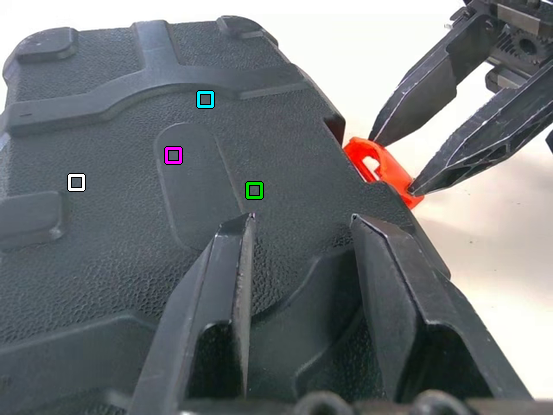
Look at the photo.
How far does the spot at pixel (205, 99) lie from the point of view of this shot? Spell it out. Fourteen centimetres.
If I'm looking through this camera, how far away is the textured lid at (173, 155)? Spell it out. Twelve centimetres.
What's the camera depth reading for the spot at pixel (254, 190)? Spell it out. Twelve centimetres.
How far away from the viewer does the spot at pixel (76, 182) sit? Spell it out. Eleven centimetres.
